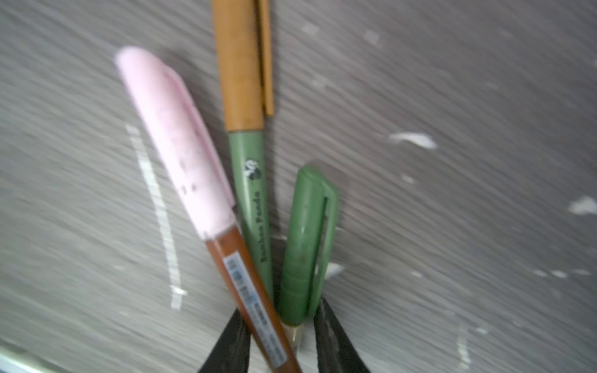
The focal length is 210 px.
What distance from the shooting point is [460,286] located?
0.092 meters

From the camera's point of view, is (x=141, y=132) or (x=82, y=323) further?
(x=82, y=323)

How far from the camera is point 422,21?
7.1 cm

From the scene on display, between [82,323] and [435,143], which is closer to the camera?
[435,143]

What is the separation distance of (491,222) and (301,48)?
3.92 inches

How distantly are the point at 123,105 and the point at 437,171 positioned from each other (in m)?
0.124

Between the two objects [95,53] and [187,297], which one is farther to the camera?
[187,297]

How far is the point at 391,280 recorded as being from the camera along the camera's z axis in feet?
0.303

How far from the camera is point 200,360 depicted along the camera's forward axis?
105 mm

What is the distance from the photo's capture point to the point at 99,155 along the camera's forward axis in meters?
0.084

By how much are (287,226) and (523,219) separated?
0.097 m

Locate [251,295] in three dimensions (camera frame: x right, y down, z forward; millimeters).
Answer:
(-12, 34, 70)

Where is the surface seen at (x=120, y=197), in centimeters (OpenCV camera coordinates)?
(-6.9, 0.3, 8.8)

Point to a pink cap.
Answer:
(180, 141)

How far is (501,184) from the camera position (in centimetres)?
8.2

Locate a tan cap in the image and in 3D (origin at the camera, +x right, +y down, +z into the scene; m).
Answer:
[238,65], at (-0.015, -0.036, 0.065)

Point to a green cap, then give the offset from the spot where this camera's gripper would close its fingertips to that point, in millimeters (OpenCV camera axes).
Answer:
(307, 241), offset (9, -32, -18)

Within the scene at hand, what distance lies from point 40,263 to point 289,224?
4.59 inches

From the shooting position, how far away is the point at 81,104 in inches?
3.15

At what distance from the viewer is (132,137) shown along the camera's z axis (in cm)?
8.2
